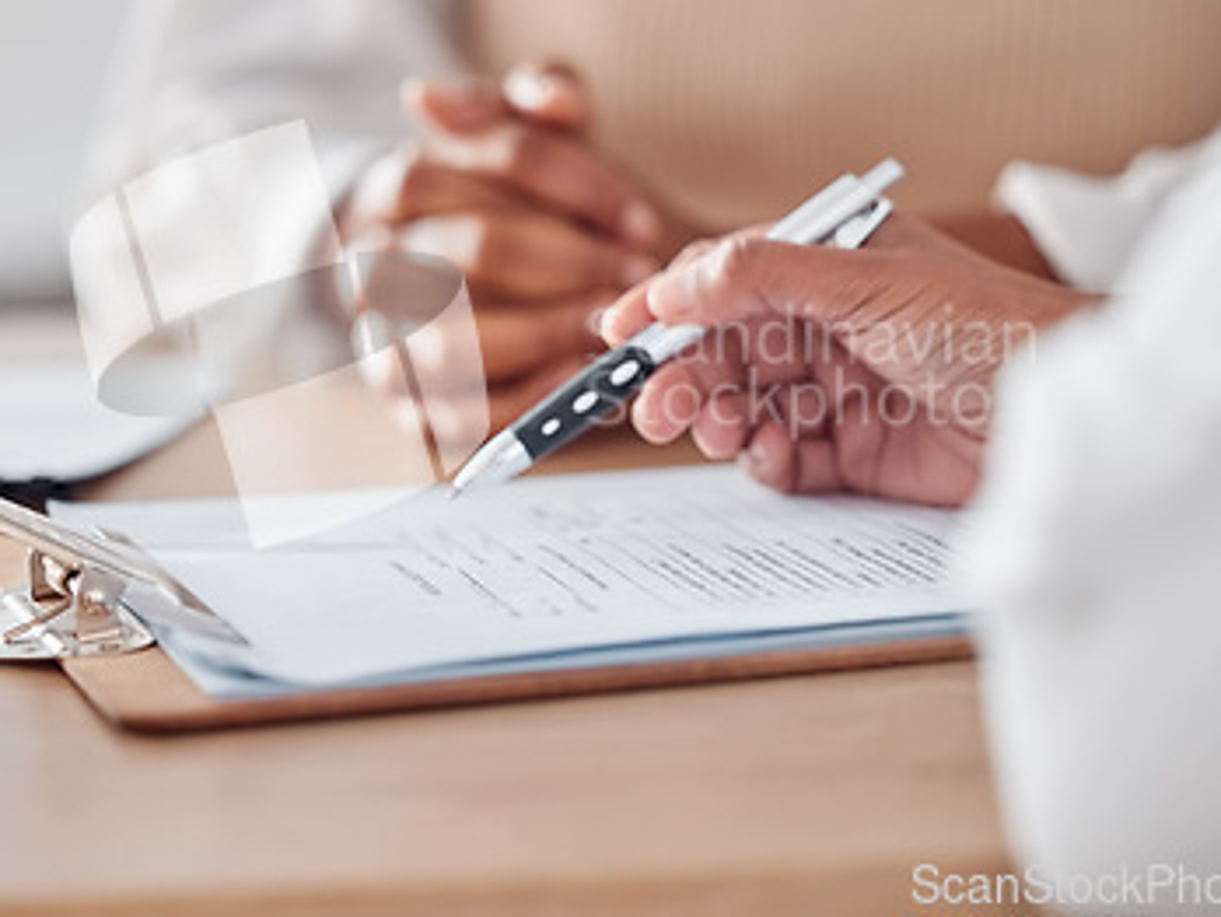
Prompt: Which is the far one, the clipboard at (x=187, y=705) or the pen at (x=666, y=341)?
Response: the pen

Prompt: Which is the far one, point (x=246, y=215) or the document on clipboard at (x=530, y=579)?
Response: point (x=246, y=215)

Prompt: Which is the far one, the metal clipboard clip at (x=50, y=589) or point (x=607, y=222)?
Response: point (x=607, y=222)

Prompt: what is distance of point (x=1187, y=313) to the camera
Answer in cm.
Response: around 47.9 centimetres

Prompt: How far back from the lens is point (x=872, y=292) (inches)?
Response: around 27.6 inches

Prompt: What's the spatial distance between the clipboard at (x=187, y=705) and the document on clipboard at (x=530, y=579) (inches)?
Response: around 4.4 inches

